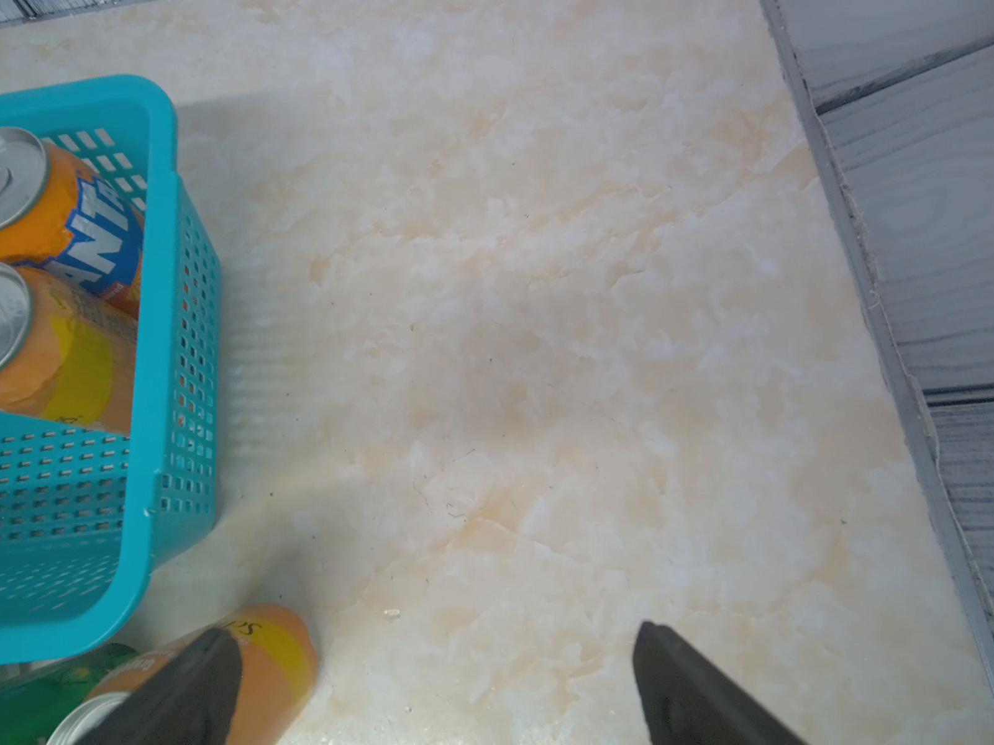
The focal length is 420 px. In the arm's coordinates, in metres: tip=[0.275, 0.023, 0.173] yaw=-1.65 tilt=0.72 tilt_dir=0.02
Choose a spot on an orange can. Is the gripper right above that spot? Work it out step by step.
Orange can: pixel (18, 339)
Spot straight below the gripper: (464, 555)
Error right in the picture ≈ -0.185 m
Error up in the picture ≈ 0.089 m
Picture right, in the arm's axes = (cos(yaw), sin(yaw)) = (cos(-1.65), sin(-1.65)) = (-0.079, -0.997)
Picture up, in the arm's axes = (-sin(yaw), cos(yaw)) = (0.997, -0.079)
Move = error right * picture right + error up * picture up = -0.185 * (-0.079, -0.997) + 0.089 * (0.997, -0.079) = (0.103, 0.177) m
New position = tip + move = (0.275, 0.023) + (0.103, 0.177) = (0.378, 0.200) m
Length of the move = sqrt(0.103^2 + 0.177^2) = 0.205 m
Lined up (within 0.02 m)? 0.205 >= 0.02, so no
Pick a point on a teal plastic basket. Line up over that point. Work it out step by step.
Teal plastic basket: pixel (18, 521)
Spot straight below the gripper: (464, 555)
Error right in the picture ≈ -0.302 m
Error up in the picture ≈ 0.015 m
Picture right, in the arm's axes = (cos(yaw), sin(yaw)) = (cos(-1.65), sin(-1.65)) = (-0.079, -0.997)
Picture up, in the arm's axes = (-sin(yaw), cos(yaw)) = (0.997, -0.079)
Move = error right * picture right + error up * picture up = -0.302 * (-0.079, -0.997) + 0.015 * (0.997, -0.079) = (0.039, 0.300) m
New position = tip + move = (0.275, 0.023) + (0.039, 0.300) = (0.314, 0.323) m
Length of the move = sqrt(0.039^2 + 0.300^2) = 0.303 m
Already lined up (within 0.02 m)? 0.303 >= 0.02, so no
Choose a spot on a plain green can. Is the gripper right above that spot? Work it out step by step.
Plain green can: pixel (13, 712)
Spot straight below the gripper: (464, 555)
Error right in the picture ≈ -0.195 m
Error up in the picture ≈ -0.057 m
Picture right, in the arm's axes = (cos(yaw), sin(yaw)) = (cos(-1.65), sin(-1.65)) = (-0.079, -0.997)
Picture up, in the arm's axes = (-sin(yaw), cos(yaw)) = (0.997, -0.079)
Move = error right * picture right + error up * picture up = -0.195 * (-0.079, -0.997) + (-0.057) * (0.997, -0.079) = (-0.041, 0.199) m
New position = tip + move = (0.275, 0.023) + (-0.041, 0.199) = (0.234, 0.222) m
Length of the move = sqrt((-0.041)^2 + 0.199^2) = 0.203 m
Lined up (within 0.02 m)? 0.203 >= 0.02, so no
